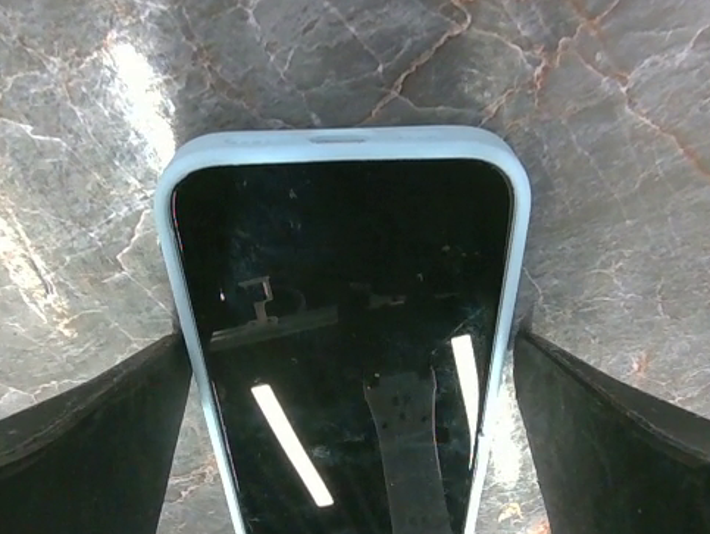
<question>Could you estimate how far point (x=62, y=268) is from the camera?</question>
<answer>0.138 m</answer>
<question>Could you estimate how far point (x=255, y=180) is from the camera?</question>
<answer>0.115 m</answer>
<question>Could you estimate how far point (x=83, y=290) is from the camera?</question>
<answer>0.142 m</answer>
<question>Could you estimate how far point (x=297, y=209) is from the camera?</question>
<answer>0.119 m</answer>
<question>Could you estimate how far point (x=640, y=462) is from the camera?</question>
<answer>0.082 m</answer>
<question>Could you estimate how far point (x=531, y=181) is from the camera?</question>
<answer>0.124 m</answer>
